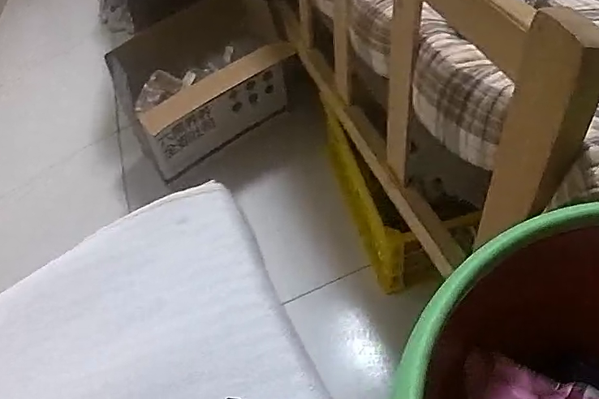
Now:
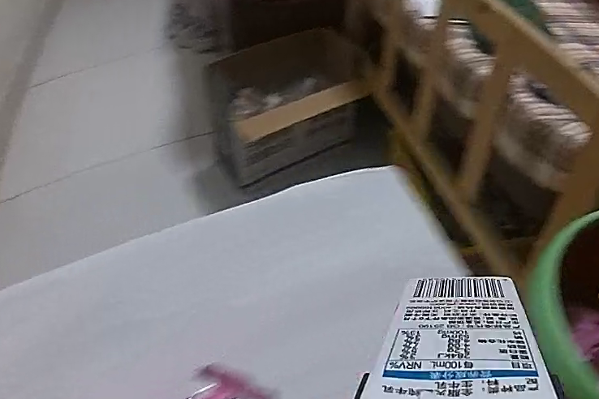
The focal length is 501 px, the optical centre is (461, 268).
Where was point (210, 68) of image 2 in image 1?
[111, 57]
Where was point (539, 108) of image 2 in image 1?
[458, 52]
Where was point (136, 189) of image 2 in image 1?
[66, 198]
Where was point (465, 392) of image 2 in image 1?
out of view
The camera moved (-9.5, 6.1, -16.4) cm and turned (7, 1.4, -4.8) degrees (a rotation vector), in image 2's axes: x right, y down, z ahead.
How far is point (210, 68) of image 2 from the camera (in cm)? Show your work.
Same point in image 1: (111, 57)
Lens distortion: too large to triangulate
Depth by eye ≈ 84.2 cm
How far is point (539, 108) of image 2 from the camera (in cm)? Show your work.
Same point in image 1: (458, 52)
Lens distortion: too large to triangulate
Depth by eye ≈ 60.0 cm
